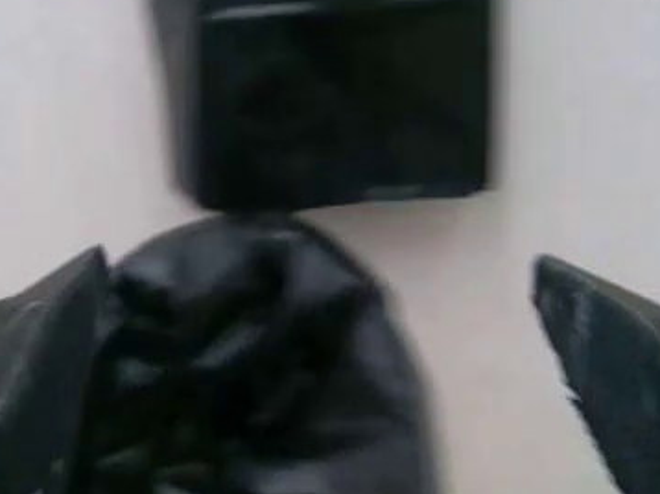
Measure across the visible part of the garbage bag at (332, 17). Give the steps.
True span ≈ 24.9 cm
Opposite edges: (153, 17), (489, 17)
Span in pixels = 489 − 153 = 336 px
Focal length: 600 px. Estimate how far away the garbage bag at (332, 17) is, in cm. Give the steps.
Depth = focal length × true span ÷ span in pixels = 600 × 24.9 ÷ 336 = 44.5 cm
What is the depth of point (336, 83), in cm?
43.6
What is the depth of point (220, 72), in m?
0.449
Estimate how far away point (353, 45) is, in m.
0.422
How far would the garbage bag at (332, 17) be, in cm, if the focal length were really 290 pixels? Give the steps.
Depth = focal length × true span ÷ span in pixels = 290 × 24.9 ÷ 336 = 21.5 cm
